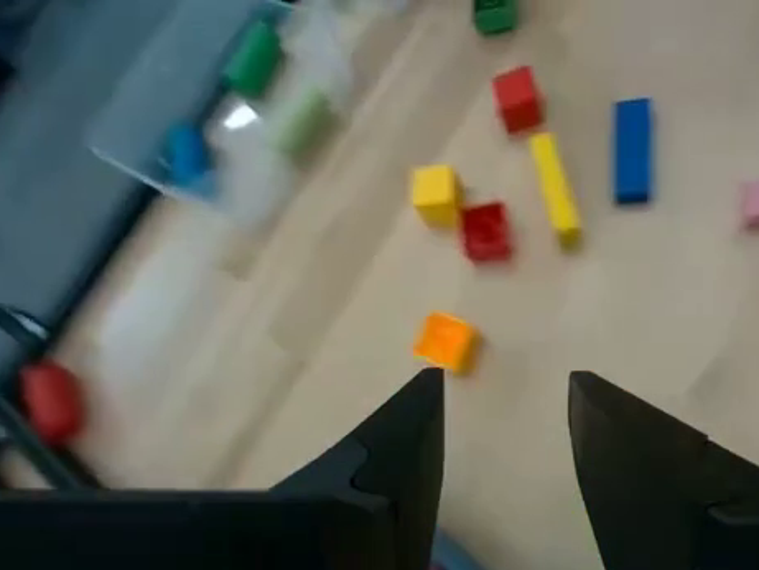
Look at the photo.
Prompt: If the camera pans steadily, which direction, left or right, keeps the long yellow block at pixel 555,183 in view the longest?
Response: right

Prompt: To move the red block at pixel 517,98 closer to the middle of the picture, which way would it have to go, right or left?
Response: left

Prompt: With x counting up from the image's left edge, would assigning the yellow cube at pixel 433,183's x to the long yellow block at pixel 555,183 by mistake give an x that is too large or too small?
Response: too small

